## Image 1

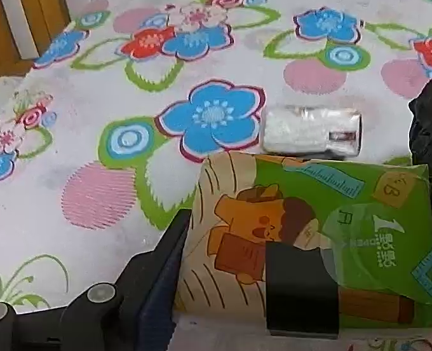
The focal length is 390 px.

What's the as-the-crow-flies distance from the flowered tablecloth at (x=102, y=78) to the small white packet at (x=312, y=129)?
23 cm

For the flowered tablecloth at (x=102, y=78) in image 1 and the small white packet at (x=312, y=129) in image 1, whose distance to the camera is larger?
The flowered tablecloth

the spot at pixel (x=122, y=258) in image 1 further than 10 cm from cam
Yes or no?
Yes

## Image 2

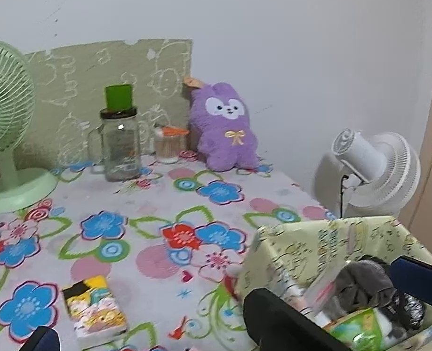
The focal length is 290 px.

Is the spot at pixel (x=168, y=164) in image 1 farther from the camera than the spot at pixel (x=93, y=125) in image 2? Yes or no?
No

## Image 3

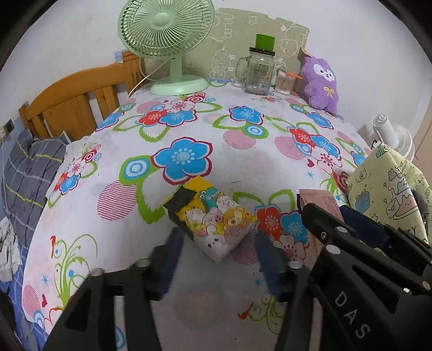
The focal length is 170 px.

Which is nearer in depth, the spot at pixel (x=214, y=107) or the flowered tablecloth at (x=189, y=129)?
The flowered tablecloth at (x=189, y=129)

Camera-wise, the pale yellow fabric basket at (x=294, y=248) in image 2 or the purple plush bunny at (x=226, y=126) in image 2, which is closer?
The pale yellow fabric basket

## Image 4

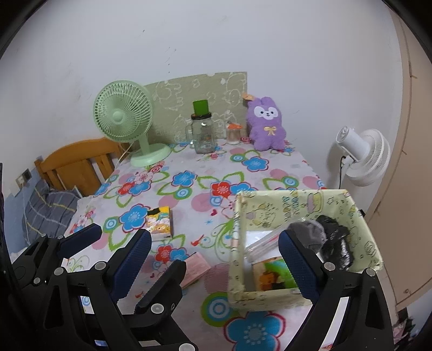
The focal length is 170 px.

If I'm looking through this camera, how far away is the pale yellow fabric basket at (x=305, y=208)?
24 cm

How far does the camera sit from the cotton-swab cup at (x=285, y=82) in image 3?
42 cm

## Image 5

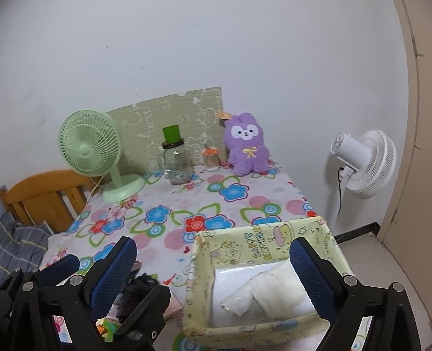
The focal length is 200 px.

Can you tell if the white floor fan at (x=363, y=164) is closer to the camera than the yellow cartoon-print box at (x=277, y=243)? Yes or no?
No

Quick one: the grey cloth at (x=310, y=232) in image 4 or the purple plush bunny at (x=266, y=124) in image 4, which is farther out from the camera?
The purple plush bunny

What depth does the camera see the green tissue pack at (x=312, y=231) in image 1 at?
10 cm

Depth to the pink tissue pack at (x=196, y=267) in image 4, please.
24 cm

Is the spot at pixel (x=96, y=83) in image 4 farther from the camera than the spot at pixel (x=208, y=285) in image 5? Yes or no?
Yes

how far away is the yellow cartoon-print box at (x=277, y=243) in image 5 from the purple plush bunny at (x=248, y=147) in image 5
38 cm

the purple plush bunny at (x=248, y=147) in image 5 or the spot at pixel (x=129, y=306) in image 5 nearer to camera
The spot at pixel (x=129, y=306) in image 5

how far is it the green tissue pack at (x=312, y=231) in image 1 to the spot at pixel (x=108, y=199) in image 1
18 cm

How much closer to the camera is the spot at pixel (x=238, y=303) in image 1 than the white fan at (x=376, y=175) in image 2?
67 cm

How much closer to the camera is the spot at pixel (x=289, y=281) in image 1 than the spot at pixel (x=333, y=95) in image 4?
44 cm

